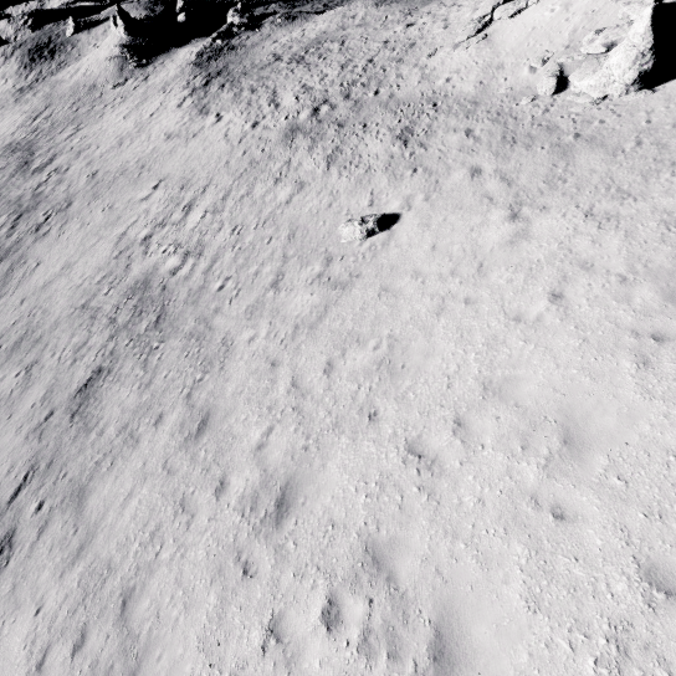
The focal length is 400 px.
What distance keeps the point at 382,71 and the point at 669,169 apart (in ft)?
62.5

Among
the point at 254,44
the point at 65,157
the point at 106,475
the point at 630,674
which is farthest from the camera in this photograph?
the point at 254,44

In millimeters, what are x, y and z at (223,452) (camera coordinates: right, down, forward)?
(-3077, 3102, 10551)

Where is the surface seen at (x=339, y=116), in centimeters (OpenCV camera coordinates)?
(11, -1244, 2288)

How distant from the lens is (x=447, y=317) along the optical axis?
10674 millimetres

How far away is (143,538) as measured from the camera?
9646mm

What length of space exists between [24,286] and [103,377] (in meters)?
11.6

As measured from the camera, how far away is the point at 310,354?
466 inches

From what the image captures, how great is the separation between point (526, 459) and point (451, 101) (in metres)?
18.1

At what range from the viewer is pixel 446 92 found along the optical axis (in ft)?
65.5

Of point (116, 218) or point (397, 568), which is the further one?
point (116, 218)

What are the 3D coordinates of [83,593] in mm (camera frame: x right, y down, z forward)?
(-6038, 6088, 9239)

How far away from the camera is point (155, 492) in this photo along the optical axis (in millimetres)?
10551

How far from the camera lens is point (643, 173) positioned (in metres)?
11.3

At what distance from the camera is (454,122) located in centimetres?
1800

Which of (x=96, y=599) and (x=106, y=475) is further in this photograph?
(x=106, y=475)

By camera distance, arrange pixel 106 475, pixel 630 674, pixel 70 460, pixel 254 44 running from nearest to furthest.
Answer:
pixel 630 674 → pixel 106 475 → pixel 70 460 → pixel 254 44

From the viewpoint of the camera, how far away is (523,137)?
49.5 feet

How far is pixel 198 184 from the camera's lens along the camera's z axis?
78.7ft

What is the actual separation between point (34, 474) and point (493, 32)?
2807 cm

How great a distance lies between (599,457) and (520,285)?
5.03 meters

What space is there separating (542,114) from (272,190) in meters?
12.2

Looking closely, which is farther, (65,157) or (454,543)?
(65,157)
